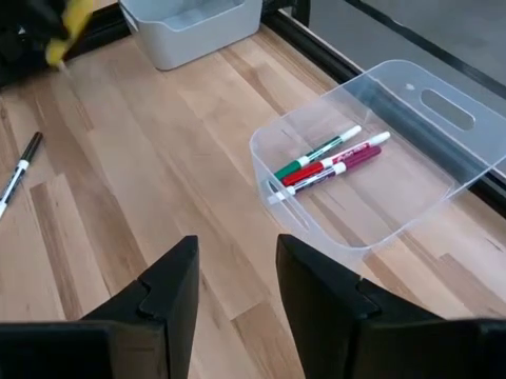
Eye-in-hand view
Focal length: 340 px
In the pointing direction, the distance still to close between the jaws and the green marker seen at (315, 154) is 26.7 centimetres.
The off-center distance of the green marker seen at (315, 154) from the gripper centerline is 10.4 centimetres to the right.
